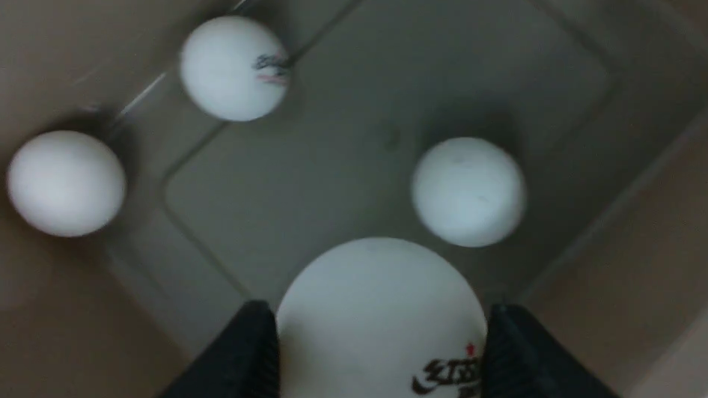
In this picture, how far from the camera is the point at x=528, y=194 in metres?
0.262
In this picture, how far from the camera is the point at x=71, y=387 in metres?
0.211
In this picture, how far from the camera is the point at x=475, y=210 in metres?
0.226
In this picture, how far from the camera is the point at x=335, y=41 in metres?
0.280
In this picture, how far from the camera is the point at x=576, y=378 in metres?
0.089
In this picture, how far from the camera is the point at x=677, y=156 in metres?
0.257
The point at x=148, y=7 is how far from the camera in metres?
0.258
